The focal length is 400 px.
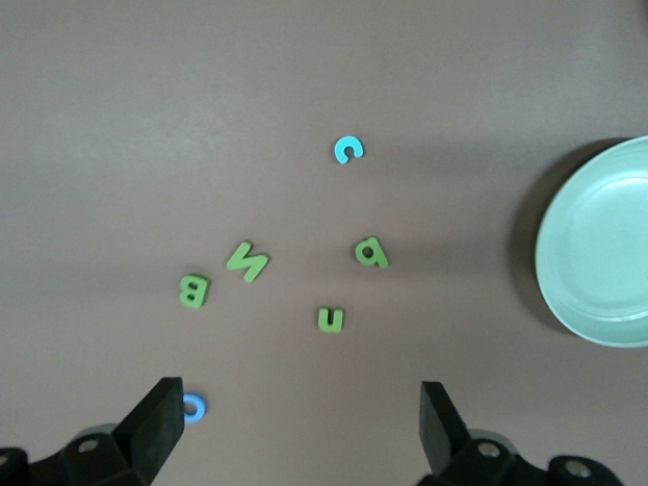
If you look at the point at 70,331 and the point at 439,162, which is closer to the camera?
the point at 439,162

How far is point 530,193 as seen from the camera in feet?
1.24

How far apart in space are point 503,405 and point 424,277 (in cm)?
17.4

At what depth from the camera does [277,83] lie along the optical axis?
35.6 cm

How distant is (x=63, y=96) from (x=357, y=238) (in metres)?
0.29

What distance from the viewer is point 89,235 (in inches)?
15.25

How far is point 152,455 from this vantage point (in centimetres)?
12.4

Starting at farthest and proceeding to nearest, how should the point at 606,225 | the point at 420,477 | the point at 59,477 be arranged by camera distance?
1. the point at 420,477
2. the point at 606,225
3. the point at 59,477

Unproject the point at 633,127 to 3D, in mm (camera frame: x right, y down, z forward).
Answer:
(284, -106, 364)

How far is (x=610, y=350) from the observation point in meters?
0.42

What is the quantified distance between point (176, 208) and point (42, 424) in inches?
11.35

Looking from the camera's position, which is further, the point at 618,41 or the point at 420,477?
the point at 420,477

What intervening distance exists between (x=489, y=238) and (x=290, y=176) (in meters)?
0.20

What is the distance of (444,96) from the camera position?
359 mm

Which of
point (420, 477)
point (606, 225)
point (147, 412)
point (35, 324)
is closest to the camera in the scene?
point (147, 412)

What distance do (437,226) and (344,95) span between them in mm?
149

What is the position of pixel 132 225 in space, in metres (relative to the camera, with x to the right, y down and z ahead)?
(-0.183, -0.017, 0.385)

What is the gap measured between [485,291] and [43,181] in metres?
0.44

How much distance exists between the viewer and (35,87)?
35.7 cm

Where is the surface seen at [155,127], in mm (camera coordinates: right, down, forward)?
(-152, -104, 365)

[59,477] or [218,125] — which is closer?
[59,477]

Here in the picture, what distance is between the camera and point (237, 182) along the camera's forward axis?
14.81 inches

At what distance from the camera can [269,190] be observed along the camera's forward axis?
0.38 metres
